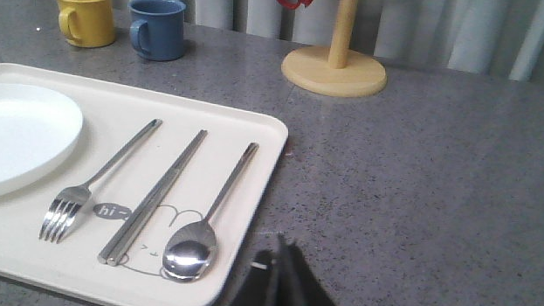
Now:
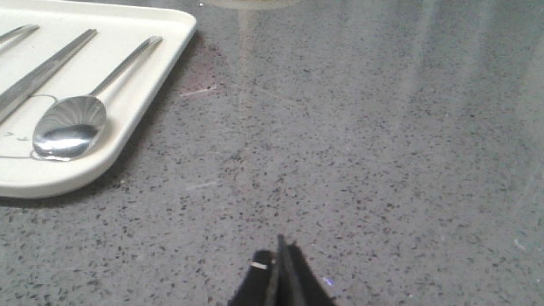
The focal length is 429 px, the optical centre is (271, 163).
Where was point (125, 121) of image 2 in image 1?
[227, 242]
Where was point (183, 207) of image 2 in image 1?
out of view
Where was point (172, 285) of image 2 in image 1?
out of view
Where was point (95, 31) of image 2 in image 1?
[206, 132]
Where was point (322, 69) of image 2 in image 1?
[391, 196]
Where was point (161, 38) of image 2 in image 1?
[257, 146]
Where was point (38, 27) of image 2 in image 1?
[162, 122]
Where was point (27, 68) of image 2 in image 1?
[154, 172]
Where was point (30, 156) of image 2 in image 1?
[159, 273]
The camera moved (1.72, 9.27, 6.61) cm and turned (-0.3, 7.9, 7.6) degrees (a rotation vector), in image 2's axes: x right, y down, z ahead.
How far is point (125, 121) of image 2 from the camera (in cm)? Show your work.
Same point in image 1: (227, 242)
Lens distortion: small
With the camera's turn undone = (227, 242) rotated by (0.3, -7.9, -7.6) degrees = (177, 251)
Shift in y = 251 - 121 = 130 px
Pixels from centre = 251 - 163 = 88 px
Depth = (focal length · move down - pixels from centre · move ahead) / shift = (429 · 9.27 - 88 · 6.61) / 130 = (3976.83 - 581.68) / 130 = 3395.15 / 130 = 26.1 cm
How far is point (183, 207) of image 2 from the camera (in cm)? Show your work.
Same point in image 1: out of view, so can't triangulate
Depth by eye ≈ 20.5 cm
